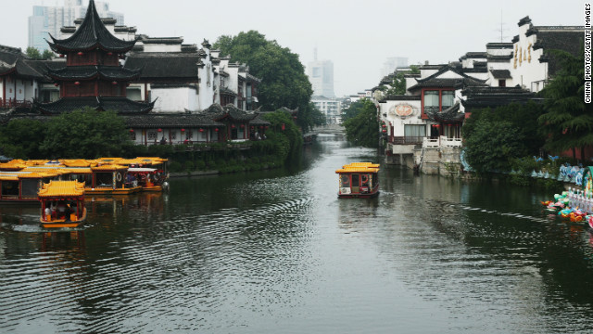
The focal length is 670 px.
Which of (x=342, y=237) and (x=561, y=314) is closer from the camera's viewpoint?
(x=561, y=314)

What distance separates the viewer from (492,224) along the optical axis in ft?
119

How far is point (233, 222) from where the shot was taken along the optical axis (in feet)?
124

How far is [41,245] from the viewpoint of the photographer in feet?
102

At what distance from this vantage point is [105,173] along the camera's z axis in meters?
50.0

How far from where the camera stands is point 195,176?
65500mm

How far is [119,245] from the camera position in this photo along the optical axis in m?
31.4

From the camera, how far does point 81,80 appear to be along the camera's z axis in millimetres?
69562

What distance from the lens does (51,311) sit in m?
21.4

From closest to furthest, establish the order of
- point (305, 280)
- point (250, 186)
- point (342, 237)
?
point (305, 280) → point (342, 237) → point (250, 186)

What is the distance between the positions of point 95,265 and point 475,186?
33968 mm

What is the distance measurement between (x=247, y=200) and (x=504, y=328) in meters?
28.9

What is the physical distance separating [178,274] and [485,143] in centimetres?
3549

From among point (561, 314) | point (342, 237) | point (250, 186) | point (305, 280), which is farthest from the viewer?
point (250, 186)

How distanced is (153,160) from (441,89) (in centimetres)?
3556

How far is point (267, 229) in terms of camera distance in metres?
35.5

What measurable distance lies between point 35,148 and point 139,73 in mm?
14815

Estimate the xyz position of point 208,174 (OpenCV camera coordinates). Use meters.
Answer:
(-8.78, 0.79, 67.25)

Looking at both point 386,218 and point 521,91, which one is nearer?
point 386,218

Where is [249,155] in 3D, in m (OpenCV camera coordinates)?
(-5.26, -1.30, 75.44)

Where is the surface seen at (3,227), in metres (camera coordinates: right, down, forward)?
(-15.70, 3.25, 35.91)

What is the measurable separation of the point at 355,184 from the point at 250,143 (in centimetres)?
2971

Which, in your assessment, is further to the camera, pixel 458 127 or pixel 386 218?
pixel 458 127
